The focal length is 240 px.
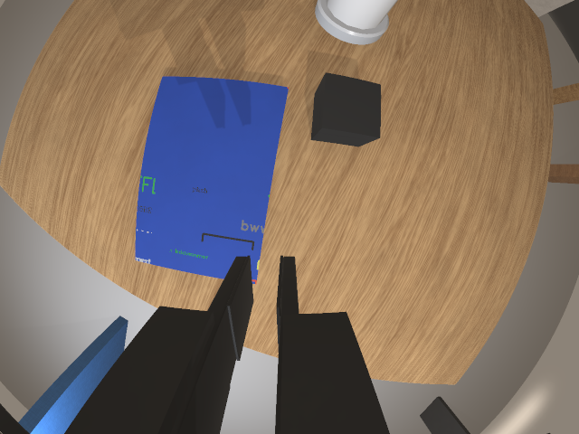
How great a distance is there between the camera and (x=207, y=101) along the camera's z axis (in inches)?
7.69

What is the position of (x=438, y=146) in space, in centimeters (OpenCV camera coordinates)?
(18.3, -8.6, 24.5)

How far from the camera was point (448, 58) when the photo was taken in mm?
231

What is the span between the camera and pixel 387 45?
0.223m

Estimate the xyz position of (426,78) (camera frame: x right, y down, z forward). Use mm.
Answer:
(174, -177, 232)

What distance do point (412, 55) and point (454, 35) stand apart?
0.121m

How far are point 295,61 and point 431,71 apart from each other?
7.08 inches

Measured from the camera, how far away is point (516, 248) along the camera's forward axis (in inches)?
11.08

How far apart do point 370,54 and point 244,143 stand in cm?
18.5

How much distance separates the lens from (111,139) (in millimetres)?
210

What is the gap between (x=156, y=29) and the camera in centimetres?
19.6

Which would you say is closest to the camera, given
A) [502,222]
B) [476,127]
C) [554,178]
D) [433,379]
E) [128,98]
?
[128,98]

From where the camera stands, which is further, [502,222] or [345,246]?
[502,222]

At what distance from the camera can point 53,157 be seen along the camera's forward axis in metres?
0.202

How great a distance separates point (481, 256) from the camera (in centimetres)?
27.2

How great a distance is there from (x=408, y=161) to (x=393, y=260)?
0.381 ft

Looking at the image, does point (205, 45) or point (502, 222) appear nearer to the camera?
point (205, 45)
